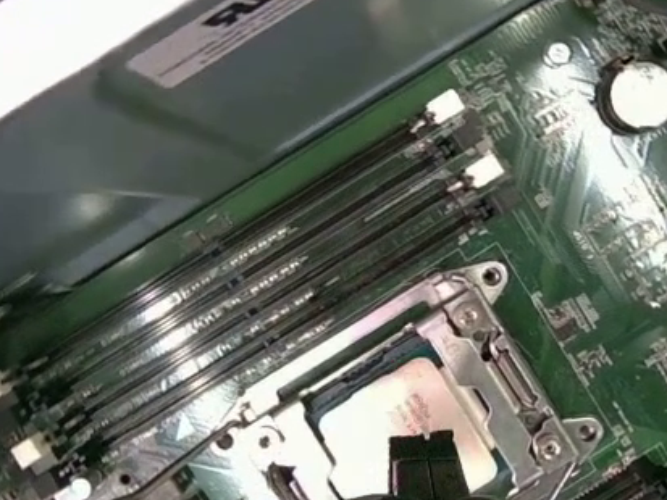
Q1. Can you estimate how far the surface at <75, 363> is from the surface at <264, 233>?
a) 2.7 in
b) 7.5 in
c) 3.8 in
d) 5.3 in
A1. a

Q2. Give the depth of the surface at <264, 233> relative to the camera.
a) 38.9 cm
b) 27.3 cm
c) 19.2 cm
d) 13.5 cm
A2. c

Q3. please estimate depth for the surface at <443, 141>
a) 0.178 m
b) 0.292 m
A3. a

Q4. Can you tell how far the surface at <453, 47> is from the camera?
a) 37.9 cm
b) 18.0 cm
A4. b

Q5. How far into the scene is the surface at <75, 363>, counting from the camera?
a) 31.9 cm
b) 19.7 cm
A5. b

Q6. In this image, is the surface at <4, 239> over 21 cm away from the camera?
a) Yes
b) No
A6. b

